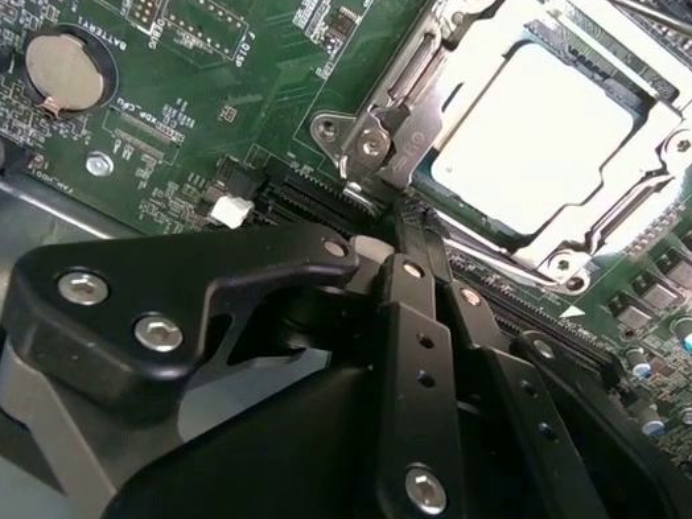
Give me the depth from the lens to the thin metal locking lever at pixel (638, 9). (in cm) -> 12.3 cm
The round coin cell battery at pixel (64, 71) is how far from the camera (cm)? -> 13.9 cm
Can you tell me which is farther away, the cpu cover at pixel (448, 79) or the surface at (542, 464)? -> the cpu cover at pixel (448, 79)
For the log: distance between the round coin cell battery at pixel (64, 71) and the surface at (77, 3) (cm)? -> 1.7 cm
